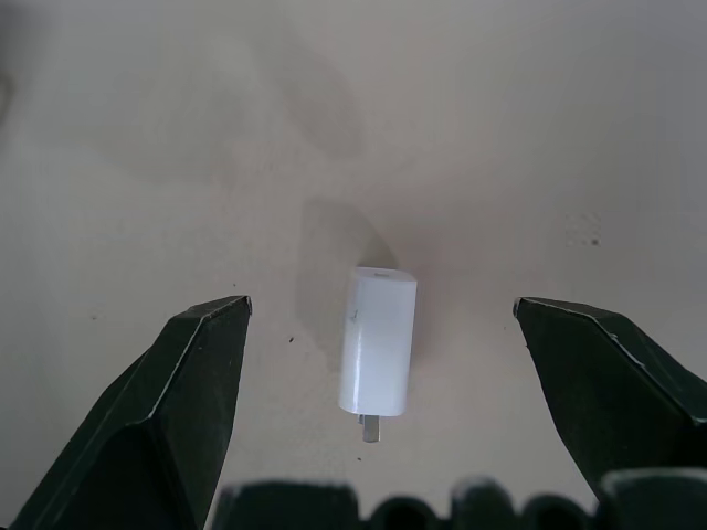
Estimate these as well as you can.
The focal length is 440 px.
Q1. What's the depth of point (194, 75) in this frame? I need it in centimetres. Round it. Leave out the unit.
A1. 17

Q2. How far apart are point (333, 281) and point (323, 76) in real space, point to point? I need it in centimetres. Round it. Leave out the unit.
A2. 8

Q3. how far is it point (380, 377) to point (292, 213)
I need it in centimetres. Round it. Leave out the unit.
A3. 7

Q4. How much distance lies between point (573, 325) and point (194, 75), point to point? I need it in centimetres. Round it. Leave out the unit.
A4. 16

